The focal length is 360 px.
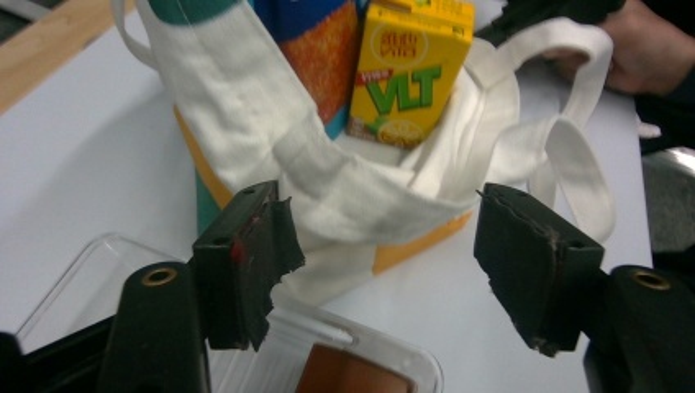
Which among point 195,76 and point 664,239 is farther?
point 664,239

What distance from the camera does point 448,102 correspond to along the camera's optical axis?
0.255 m

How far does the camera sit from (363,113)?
0.267 m

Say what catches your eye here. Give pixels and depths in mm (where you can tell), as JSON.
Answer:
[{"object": "yellow juice box", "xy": [410, 74], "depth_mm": 231}, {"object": "white tote bag", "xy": [271, 123], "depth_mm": 151}, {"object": "blue snack bag", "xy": [317, 49], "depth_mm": 209}, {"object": "clear tray", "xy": [90, 271]}]

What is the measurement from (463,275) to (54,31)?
0.442 metres

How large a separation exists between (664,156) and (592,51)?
1259 millimetres

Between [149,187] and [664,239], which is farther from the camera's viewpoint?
[664,239]

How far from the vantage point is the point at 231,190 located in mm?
154

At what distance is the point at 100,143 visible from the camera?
0.268m

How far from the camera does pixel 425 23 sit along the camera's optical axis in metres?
0.205

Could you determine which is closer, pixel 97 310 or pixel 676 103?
pixel 97 310

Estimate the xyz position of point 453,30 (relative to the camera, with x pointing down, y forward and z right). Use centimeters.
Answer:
(-9.6, 20.4, 6.1)

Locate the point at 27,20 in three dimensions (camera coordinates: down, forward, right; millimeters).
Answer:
(-597, 1198, -1083)

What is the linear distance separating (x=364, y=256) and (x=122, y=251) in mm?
156

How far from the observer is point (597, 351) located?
0.068m

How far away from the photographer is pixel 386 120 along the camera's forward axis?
10.51 inches

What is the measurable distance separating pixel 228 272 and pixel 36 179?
0.264 metres

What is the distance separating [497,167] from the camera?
17.7 cm
